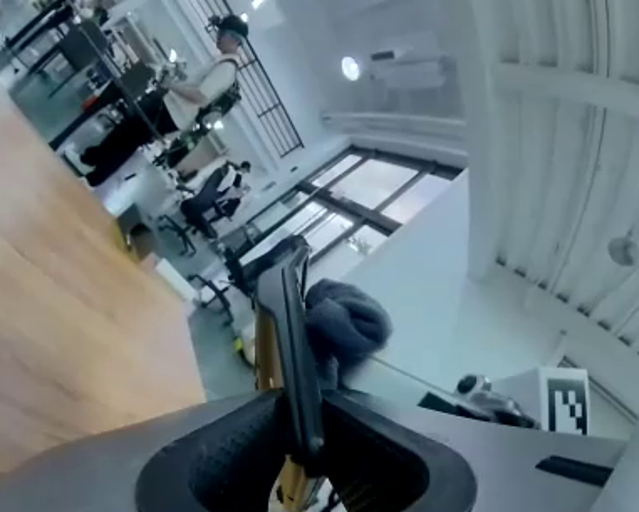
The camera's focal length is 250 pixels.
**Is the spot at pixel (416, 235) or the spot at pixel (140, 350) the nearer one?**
the spot at pixel (140, 350)

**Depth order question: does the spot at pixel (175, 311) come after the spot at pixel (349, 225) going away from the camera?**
no

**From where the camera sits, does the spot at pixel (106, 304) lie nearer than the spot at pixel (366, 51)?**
yes

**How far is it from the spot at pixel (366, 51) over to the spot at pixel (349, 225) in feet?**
12.8 feet

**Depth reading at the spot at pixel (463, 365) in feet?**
6.8 feet

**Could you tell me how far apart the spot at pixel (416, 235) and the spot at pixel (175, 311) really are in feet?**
10.5 feet

